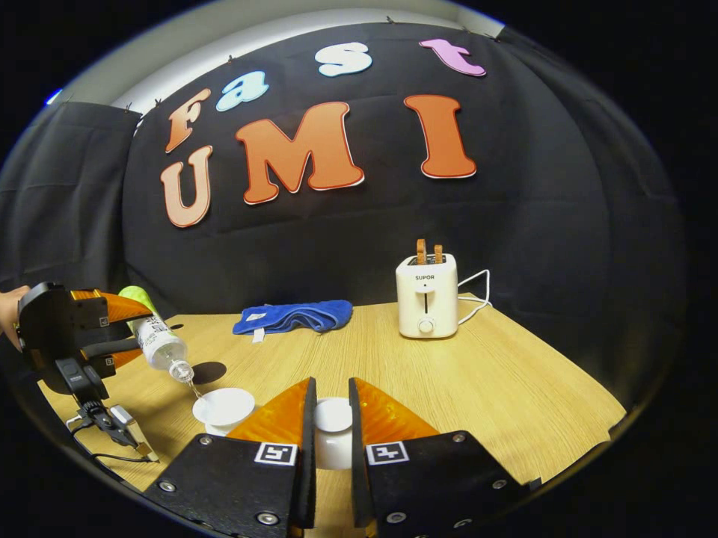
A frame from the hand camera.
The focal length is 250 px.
Q: I want the depth gap: how far behind the surface at <406, 368> is the toaster near <425, 296>?
A: 7 centimeters
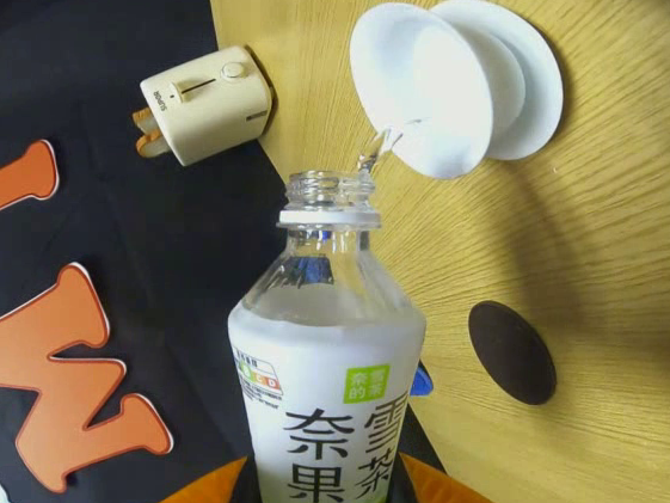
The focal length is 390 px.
Q: I want the depth gap: how far behind the coaster near <512, 351> is the surface at <210, 298>?
A: 33 centimeters
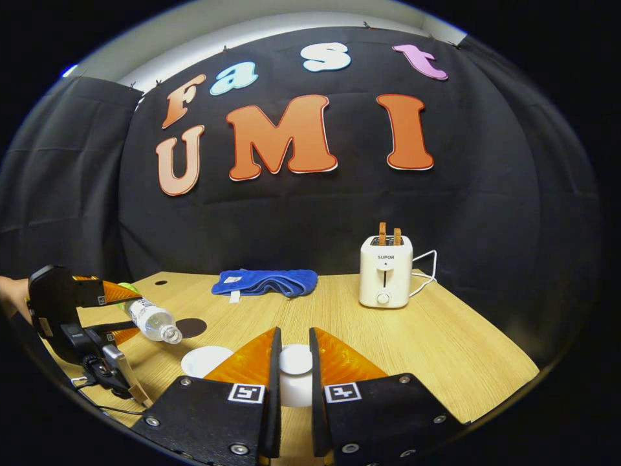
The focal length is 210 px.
Q: I want the depth gap: how far behind the surface at <177, 312> is the surface at <145, 127>?
A: 29 centimeters
